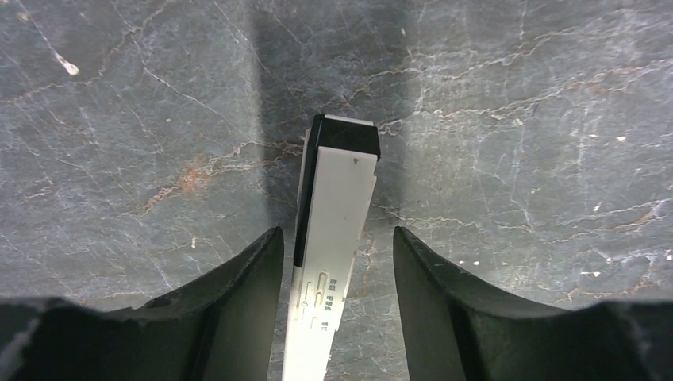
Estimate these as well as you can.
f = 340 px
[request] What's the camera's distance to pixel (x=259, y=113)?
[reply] About 0.126 m
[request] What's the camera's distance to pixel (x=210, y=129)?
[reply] About 0.131 m
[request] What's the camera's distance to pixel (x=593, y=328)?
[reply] About 0.034 m
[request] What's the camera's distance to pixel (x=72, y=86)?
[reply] About 0.123 m
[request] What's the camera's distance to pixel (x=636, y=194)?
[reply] About 0.141 m
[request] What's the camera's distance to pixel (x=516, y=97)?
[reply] About 0.120 m
